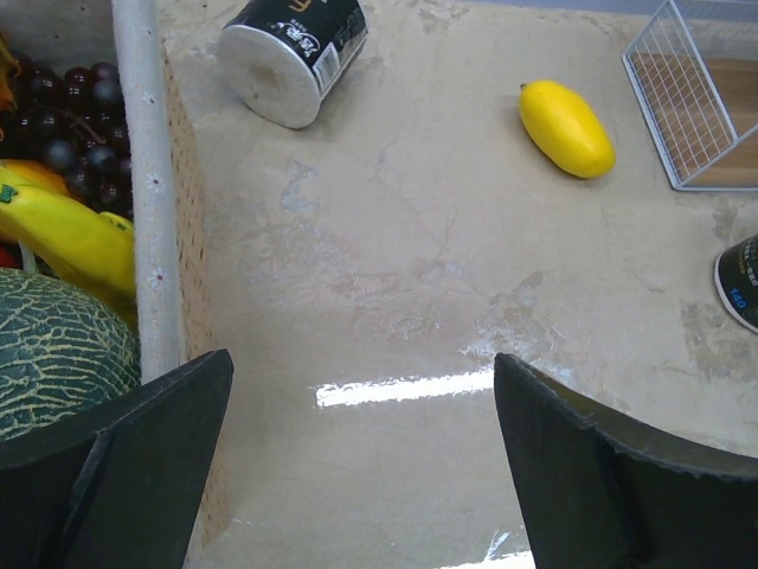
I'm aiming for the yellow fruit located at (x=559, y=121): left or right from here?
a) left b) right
b
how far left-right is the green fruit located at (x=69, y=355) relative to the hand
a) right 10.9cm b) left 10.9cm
b
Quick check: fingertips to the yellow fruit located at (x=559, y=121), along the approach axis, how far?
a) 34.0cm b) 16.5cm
a
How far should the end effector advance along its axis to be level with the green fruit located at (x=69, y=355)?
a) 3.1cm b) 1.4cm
b
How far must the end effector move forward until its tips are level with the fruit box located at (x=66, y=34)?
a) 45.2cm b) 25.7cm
b
